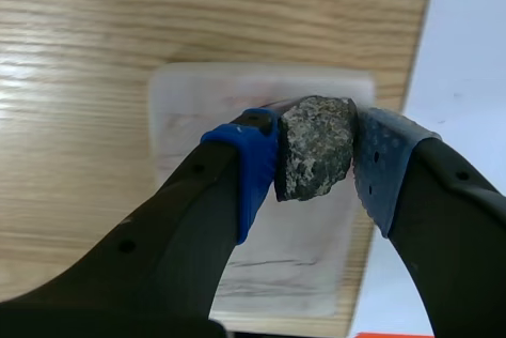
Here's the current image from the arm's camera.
- What's the minimum gripper opening that fits around the speckled grey mineral chunk? [millimeters] Format: JSON
- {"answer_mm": 22}
